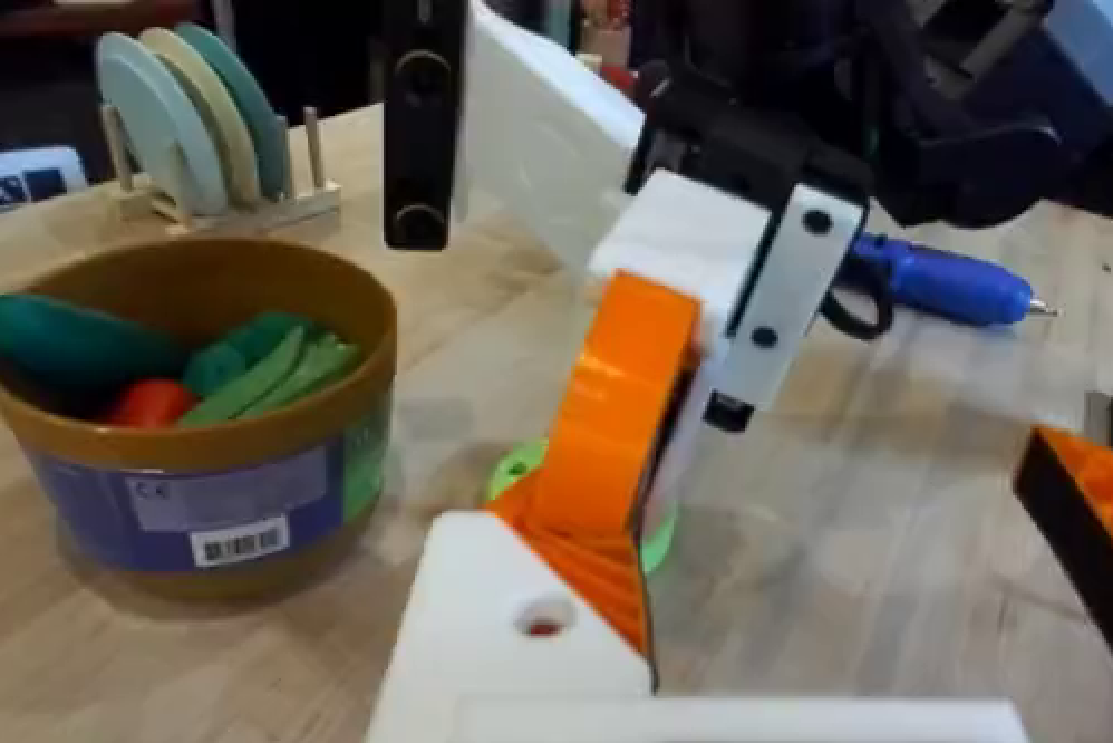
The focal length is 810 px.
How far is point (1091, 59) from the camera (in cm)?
27.6
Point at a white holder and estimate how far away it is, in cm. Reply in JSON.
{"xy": [143, 201], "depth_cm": 55.8}
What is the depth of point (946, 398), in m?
0.533
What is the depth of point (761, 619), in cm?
35.9
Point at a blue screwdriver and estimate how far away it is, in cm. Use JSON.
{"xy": [955, 286], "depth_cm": 60.2}
